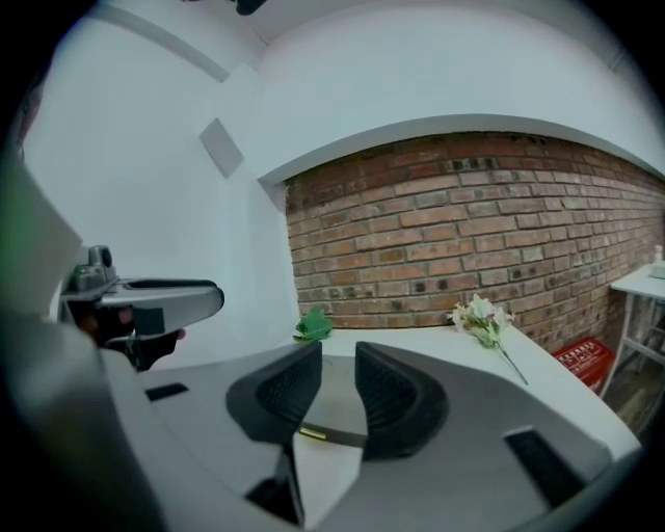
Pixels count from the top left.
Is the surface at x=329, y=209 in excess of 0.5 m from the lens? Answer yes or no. Yes
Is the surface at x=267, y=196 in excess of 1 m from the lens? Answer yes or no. No
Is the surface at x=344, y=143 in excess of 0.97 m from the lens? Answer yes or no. No
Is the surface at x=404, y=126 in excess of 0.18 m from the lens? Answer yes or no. Yes
